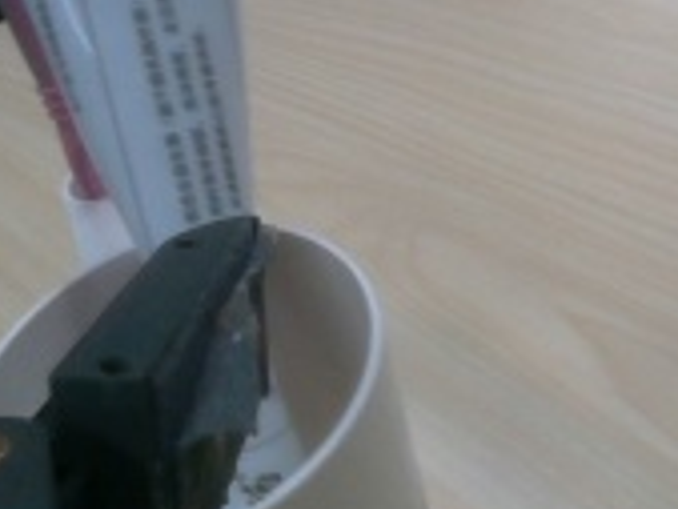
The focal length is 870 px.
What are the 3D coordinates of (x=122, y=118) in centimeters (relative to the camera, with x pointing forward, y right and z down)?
(14.4, -3.4, -2.2)

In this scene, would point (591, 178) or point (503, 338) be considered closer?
point (503, 338)

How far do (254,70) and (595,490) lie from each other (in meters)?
0.280

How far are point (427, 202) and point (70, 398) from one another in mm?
265

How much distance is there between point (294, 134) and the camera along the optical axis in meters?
0.384

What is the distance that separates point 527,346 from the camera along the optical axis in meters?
0.265

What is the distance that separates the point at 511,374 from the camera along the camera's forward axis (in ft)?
0.851

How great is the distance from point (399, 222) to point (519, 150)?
0.193ft

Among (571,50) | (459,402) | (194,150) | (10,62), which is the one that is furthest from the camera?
(10,62)

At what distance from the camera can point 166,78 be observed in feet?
0.471

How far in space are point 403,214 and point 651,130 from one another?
4.07 inches

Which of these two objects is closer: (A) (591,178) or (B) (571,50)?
(A) (591,178)

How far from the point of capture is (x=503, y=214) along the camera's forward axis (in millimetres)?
312

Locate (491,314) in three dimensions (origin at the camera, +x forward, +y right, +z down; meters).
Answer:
(0.278, 0.050, 0.019)

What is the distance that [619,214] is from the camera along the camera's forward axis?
11.73 inches

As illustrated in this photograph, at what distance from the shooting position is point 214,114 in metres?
0.147

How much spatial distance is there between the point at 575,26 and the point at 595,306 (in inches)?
7.13

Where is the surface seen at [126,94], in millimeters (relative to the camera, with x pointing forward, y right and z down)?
(143, -34, -26)

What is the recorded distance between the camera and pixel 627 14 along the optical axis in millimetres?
396

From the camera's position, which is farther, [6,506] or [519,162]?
[519,162]

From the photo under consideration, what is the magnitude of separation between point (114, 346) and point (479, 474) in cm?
18.0

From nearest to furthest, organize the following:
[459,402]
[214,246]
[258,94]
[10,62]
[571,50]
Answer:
[214,246]
[459,402]
[571,50]
[258,94]
[10,62]

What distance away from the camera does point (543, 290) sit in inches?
11.04
